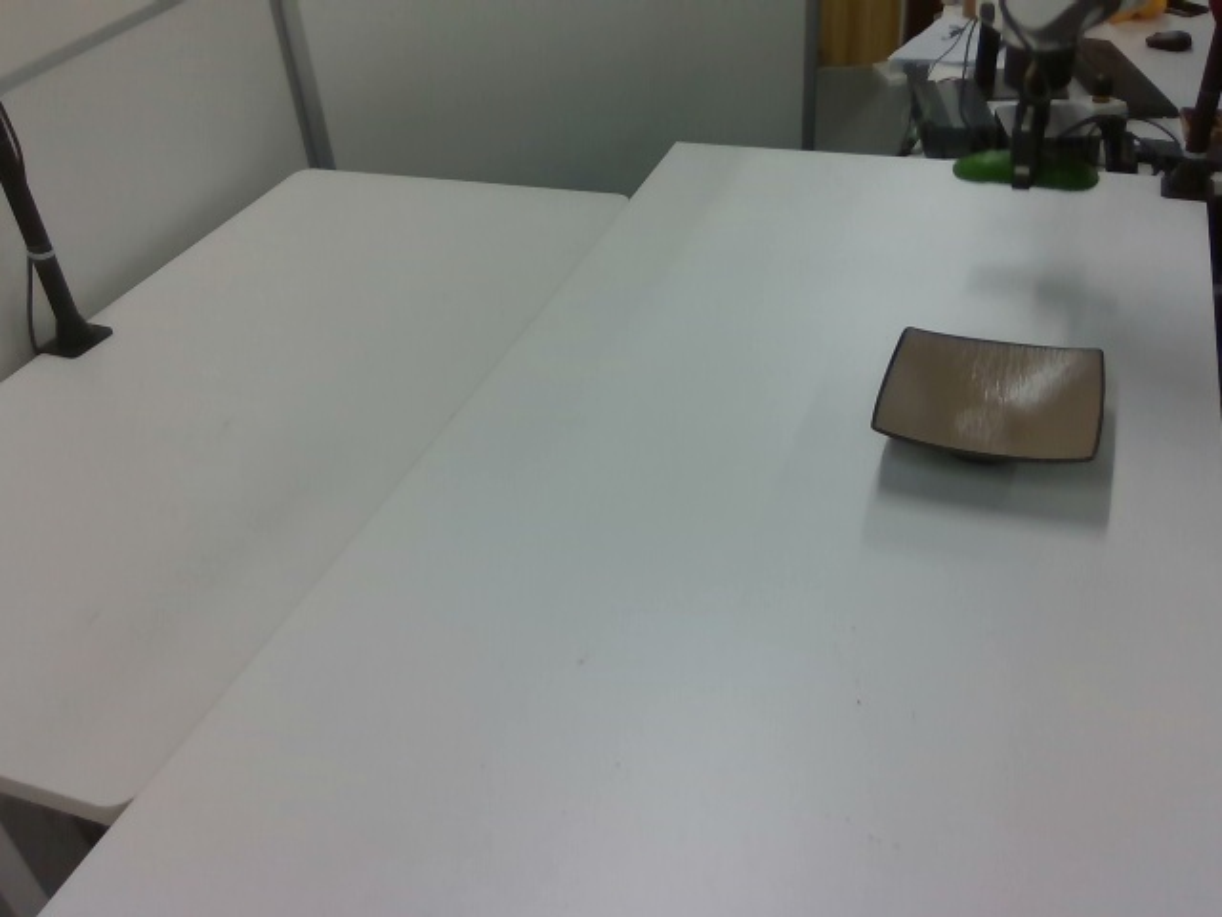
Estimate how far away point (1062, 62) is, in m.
1.29
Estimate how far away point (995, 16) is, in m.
1.31
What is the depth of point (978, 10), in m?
1.34
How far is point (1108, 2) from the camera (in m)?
1.08
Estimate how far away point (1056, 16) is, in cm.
112.2
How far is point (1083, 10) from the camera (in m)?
1.10
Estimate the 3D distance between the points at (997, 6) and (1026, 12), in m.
0.17
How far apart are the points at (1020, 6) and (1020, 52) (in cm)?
17.3
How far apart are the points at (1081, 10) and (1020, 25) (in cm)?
6.6
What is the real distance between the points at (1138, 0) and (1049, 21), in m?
0.11
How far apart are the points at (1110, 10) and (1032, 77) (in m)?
0.16
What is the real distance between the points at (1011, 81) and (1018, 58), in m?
0.03
